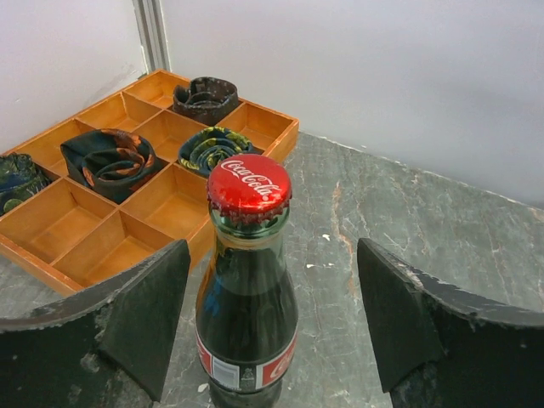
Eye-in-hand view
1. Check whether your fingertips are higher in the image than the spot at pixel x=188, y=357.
Yes.
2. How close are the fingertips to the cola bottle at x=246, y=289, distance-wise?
Approximately 2.4 cm.
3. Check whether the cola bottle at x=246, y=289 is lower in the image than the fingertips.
Yes.
